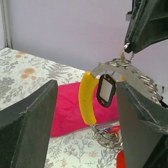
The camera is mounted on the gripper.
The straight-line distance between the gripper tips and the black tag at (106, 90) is 57 millimetres.
